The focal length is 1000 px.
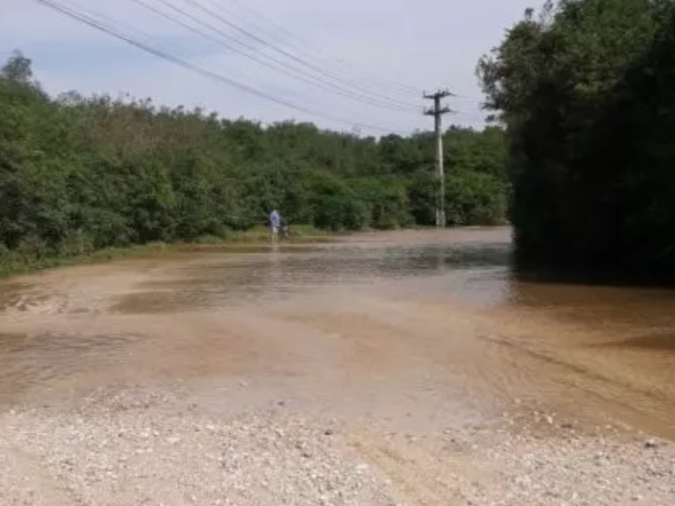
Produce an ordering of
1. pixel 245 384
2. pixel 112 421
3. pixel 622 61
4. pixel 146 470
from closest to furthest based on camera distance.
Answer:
pixel 146 470
pixel 112 421
pixel 245 384
pixel 622 61

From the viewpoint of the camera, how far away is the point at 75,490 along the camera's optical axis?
277 inches

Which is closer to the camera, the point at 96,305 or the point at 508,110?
the point at 96,305

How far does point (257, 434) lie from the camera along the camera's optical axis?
8.87m

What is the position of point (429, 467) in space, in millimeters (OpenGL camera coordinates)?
(696, -1626, -7596)

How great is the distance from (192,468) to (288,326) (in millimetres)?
9010

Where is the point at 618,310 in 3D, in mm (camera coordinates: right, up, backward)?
(5002, -1023, -17915)

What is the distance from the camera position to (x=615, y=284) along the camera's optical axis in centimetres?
2274

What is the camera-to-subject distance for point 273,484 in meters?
7.06

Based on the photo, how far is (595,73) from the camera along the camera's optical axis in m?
24.5

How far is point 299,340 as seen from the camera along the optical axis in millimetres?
15094

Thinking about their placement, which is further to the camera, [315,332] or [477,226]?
[477,226]

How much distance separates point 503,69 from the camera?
31848mm

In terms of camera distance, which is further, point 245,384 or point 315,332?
point 315,332

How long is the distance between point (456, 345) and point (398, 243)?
100 ft

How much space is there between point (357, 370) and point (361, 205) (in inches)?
1981

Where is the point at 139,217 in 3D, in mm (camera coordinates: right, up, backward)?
(-8171, 1475, -41398)

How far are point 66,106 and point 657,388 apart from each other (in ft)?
133

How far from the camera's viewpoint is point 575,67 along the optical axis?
83.5 feet

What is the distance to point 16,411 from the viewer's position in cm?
1057

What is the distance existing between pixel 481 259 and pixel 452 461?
25518mm

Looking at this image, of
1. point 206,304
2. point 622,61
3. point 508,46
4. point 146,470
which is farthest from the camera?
point 508,46

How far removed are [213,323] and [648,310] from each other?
25.2 feet
